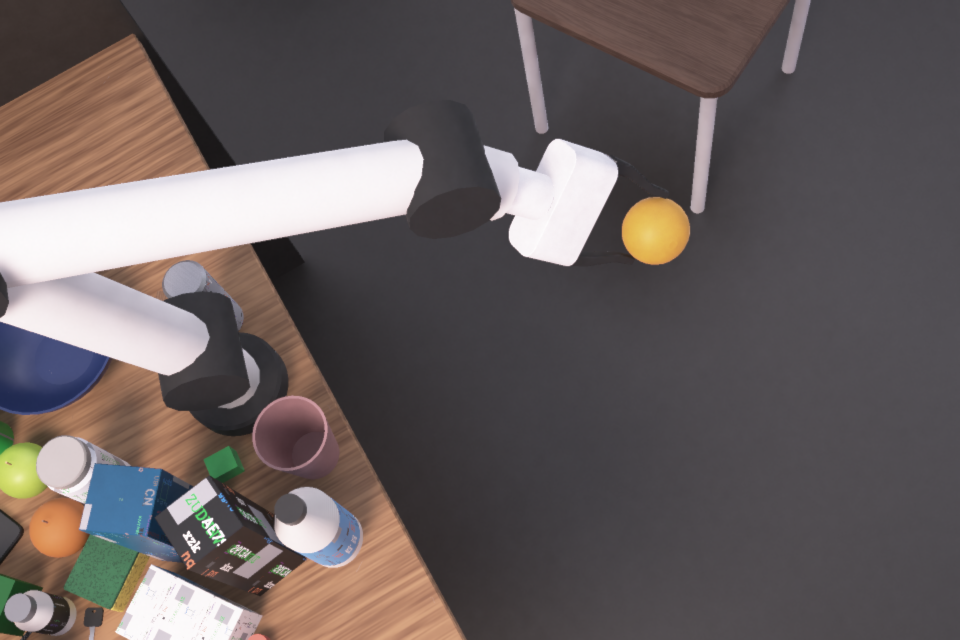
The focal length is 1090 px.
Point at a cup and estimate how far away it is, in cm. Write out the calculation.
Pixel: (295, 438)
Endpoints: (255, 423), (338, 447)
Size in the image = √((338 - 255)² + (447 - 423)²) = 86 px
Physical size ≈ 9.7 cm
Depth = focal length × physical size / size in the image = 1090 × 9.7 / 86 = 122.9 cm
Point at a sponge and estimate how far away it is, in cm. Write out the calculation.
Pixel: (106, 573)
Endpoints: (78, 559), (135, 586)
Size in the image = √((135 - 78)² + (586 - 559)²) = 63 px
Physical size ≈ 7.2 cm
Depth = focal length × physical size / size in the image = 1090 × 7.2 / 63 = 124.6 cm
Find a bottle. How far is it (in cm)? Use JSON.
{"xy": [41, 612], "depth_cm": 119.3}
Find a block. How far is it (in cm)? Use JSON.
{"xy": [224, 464], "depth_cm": 127.2}
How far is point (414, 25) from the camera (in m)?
2.488
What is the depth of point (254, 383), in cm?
128.0
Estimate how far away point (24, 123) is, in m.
1.519
